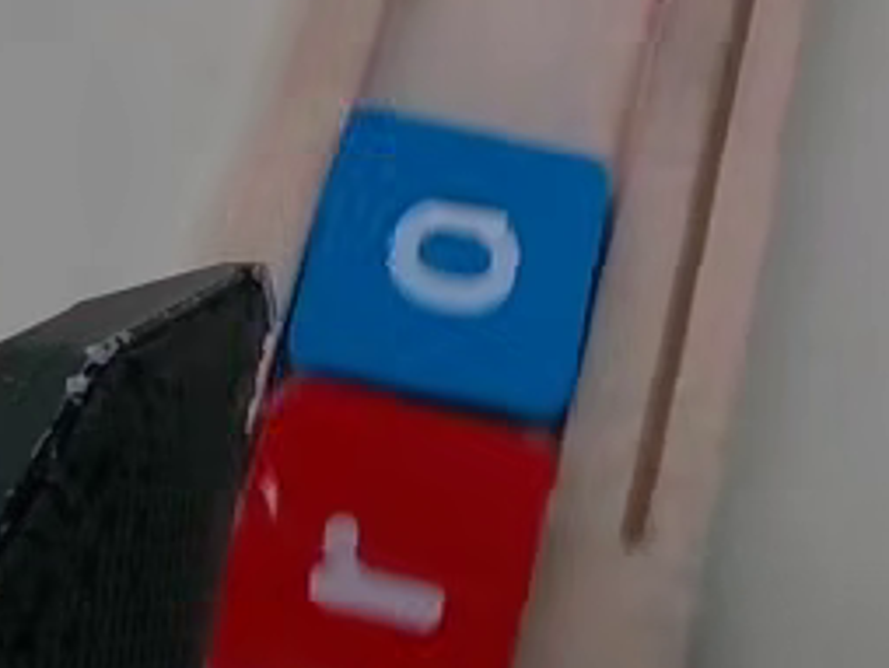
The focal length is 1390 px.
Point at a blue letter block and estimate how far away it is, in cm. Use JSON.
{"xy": [460, 236], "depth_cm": 15.1}
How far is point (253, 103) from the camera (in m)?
0.162
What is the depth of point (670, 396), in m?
0.156
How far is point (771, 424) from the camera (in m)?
0.161
